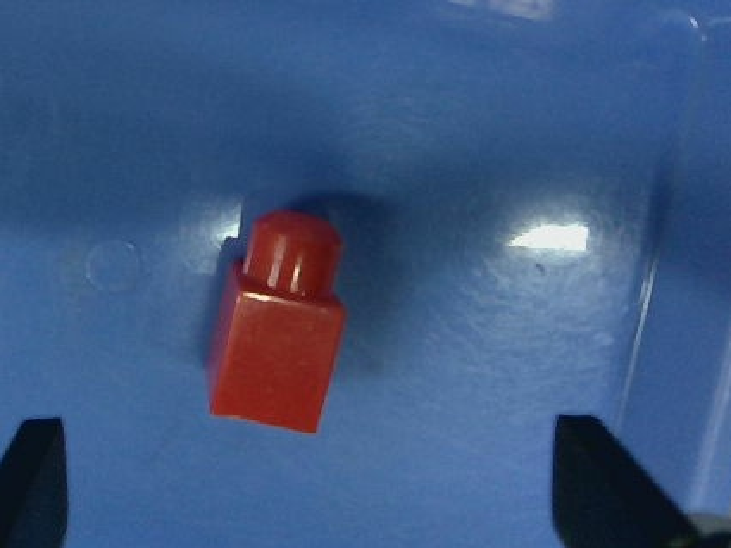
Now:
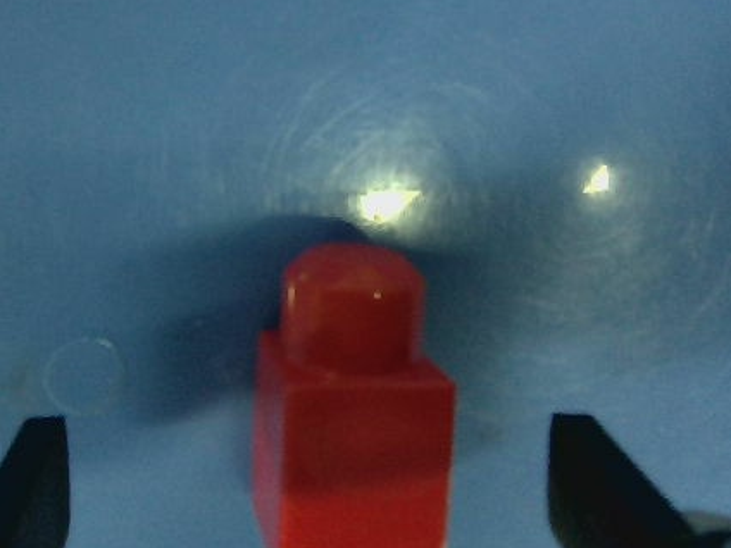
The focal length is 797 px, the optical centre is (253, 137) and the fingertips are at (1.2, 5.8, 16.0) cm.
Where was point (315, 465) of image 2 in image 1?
[246, 352]
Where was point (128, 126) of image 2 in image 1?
[174, 107]
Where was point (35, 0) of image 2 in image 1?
[133, 14]
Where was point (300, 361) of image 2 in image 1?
[251, 280]
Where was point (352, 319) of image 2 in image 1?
[290, 259]
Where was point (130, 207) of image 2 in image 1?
[163, 160]
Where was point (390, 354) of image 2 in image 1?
[310, 287]
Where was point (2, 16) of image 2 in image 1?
[109, 21]
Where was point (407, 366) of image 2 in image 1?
[320, 297]
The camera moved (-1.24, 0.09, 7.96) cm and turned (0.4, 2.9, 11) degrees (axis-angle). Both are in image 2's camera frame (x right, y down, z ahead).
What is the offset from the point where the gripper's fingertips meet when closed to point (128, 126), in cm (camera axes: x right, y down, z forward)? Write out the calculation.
Same point in image 1: (174, 107)
Lens distortion: small
Corrected for the turn = (174, 107) rotated by (-0.4, -2.9, -11) degrees = (130, 132)
Parallax in y = 132 - 126 = 6 px, too small to triangulate
Estimated depth ≈ 16.1 cm
Right of the camera = (x - centre x) × depth / focal length = (128 - 253) × 16.1 / 797 = -2.5 cm
Down from the camera = (y - centre y) × depth / focal length = (126 - 137) × 16.1 / 797 = -0.2 cm
Offset = (right, down, depth) - fingertips = (-2.5, -0.2, 16.1) - (1.2, 5.8, 16.0) = (-3.7, -6.0, 0.1) cm
Between the fingers? no
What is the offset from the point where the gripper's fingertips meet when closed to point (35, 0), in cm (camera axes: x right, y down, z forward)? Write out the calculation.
Same point in image 1: (133, 14)
Lens distortion: small
Corrected for the turn = (133, 14) rotated by (-0.4, -2.9, -11) degrees = (71, 48)
Parallax in y = 48 - 0 = 48 px
Pixels from centre = 48 - 137 = -89 px
Depth = (focal length × move down - pixels from centre × move ahead) / parallax = (797 × 0.09 - (-89) × 7.96) / 48 = (71.73 - (-708.44)) / 48 = 780.17 / 48 = 16.3 cm
Right of the camera = (x - centre x) × depth / focal length = (35 - 253) × 16.3 / 797 = -4.5 cm
Down from the camera = (y - centre y) × depth / focal length = (0 - 137) × 16.3 / 797 = -2.8 cm
Offset = (right, down, depth) - fingertips = (-4.5, -2.8, 16.3) - (1.2, 5.8, 16.0) = (-5.7, -8.6, 0.3) cm
Between the fingers? no
